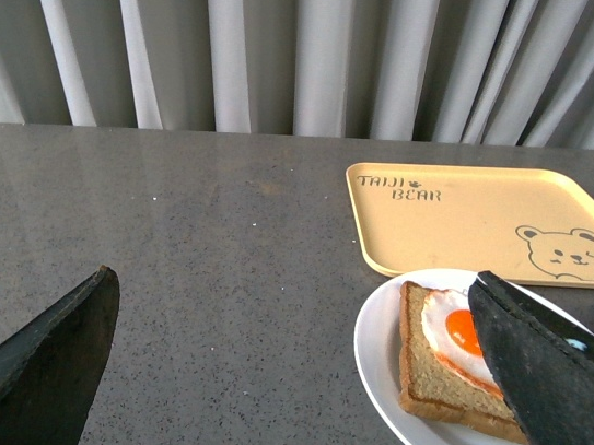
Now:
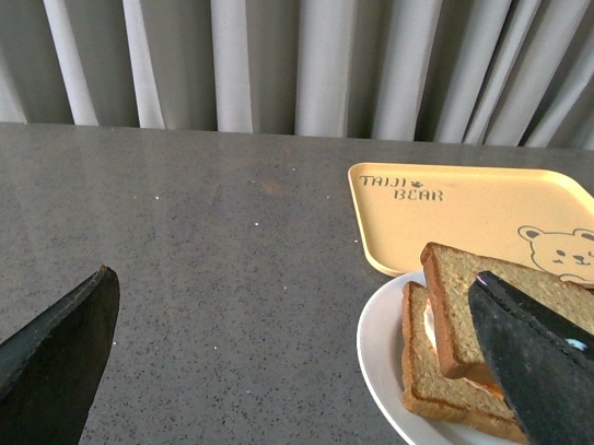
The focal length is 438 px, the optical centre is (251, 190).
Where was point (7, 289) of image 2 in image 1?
[4, 290]
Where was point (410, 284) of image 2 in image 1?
[408, 284]
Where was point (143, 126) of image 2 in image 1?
[141, 126]
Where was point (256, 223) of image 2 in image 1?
[254, 224]
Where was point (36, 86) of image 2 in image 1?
[34, 87]
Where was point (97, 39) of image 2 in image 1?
[95, 40]
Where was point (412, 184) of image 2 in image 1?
[411, 184]
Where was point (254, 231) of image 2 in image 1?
[252, 231]
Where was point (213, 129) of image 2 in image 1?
[211, 130]
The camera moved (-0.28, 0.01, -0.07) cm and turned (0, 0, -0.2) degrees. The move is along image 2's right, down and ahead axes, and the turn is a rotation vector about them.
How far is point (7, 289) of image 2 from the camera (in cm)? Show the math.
In image 1: (4, 290)
Lens distortion: small
Without the rotation = (4, 290) rotated by (0, 0, 0.2) degrees = (4, 289)
Shift in x = 4 − 7 = -3 px, too small to triangulate
Depth by eye ≈ 42.6 cm
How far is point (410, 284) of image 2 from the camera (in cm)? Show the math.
In image 1: (408, 284)
Lens distortion: small
Without the rotation = (408, 284) rotated by (0, 0, 0.2) degrees = (408, 285)
Shift in x = 408 − 410 = -2 px, too small to triangulate
Depth by eye ≈ 37.4 cm
